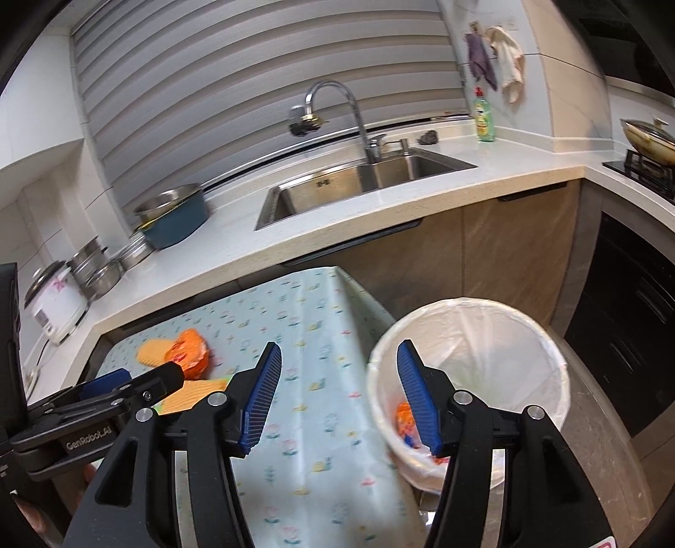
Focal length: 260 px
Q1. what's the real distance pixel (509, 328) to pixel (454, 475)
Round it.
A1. 0.35 m

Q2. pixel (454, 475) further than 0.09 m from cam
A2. no

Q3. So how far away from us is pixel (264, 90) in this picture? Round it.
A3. 0.77 m

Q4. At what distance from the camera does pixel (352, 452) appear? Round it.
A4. 0.21 m

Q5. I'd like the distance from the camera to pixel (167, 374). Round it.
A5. 0.13 m

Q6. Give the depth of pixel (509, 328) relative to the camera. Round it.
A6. 0.32 m

